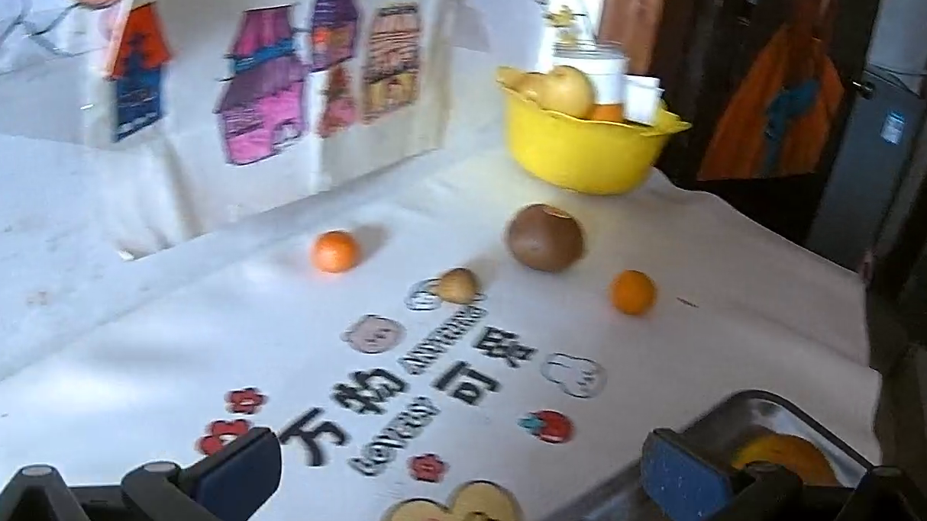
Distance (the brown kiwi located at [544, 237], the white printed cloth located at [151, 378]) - 30.1 cm
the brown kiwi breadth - 6.7 cm
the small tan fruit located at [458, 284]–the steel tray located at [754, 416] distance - 22.6 cm
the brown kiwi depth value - 43.9 cm
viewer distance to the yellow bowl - 53.6 cm
